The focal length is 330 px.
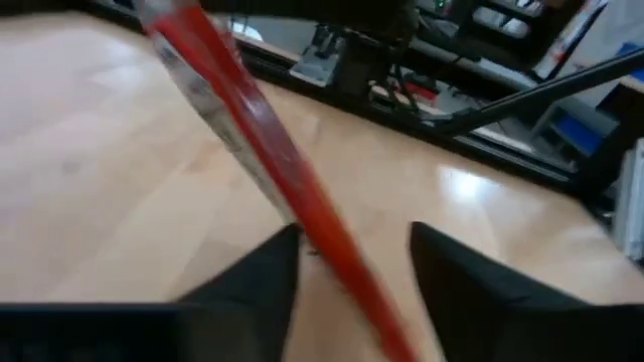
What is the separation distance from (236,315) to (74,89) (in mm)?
312

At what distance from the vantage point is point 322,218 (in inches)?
3.62

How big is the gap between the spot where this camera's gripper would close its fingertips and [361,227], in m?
0.144

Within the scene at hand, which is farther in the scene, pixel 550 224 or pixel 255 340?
pixel 550 224

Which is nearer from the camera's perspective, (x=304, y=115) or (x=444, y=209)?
(x=444, y=209)

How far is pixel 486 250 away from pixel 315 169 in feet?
0.548

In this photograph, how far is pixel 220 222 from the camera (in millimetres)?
210

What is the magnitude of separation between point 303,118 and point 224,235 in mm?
209

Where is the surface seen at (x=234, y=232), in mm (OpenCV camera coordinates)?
(-57, 31, 207)

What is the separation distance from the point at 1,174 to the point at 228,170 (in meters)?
0.130

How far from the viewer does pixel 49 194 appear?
184 millimetres

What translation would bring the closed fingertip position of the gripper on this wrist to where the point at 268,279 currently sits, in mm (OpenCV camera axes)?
(-22, 1, -41)

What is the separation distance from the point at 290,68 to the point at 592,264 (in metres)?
0.421

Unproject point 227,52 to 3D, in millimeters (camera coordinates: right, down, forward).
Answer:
(-23, -32, 78)

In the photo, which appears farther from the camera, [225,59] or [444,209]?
[444,209]

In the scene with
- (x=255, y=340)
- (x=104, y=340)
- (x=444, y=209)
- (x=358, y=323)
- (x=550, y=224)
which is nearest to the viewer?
(x=104, y=340)

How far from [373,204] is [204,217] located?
0.141 metres

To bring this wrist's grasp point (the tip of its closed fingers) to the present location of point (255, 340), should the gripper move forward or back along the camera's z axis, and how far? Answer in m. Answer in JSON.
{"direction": "back", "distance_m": 0.049}

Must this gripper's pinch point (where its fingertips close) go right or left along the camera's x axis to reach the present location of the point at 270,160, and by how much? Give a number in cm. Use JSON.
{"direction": "left", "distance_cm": 2.4}

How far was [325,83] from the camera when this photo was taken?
442 millimetres

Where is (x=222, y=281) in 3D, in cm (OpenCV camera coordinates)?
(-2.1, 2.0, 6.7)

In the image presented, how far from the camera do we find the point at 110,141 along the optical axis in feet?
0.777

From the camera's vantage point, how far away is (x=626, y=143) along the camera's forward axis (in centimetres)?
41.5

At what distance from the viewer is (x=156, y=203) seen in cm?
20.4

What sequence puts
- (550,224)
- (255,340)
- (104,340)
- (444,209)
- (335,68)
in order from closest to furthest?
1. (104,340)
2. (255,340)
3. (444,209)
4. (550,224)
5. (335,68)

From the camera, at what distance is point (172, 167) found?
23.6 cm

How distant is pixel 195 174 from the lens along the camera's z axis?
0.782 ft
